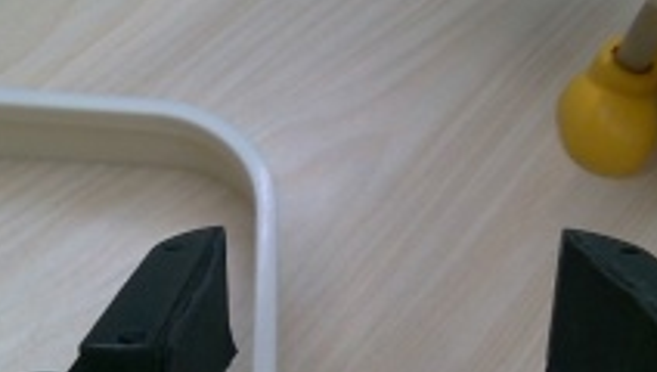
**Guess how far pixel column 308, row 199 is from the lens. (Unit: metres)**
Roughly 0.230 metres.

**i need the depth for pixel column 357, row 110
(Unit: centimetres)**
Maybe 25.6 centimetres.

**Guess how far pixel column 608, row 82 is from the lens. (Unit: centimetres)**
Around 24.5 centimetres.

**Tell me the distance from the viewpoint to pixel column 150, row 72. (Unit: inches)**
Its depth is about 10.1 inches.

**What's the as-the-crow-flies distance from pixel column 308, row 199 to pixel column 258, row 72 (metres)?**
I'd say 0.061 metres.

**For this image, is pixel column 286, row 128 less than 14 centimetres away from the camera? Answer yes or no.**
No

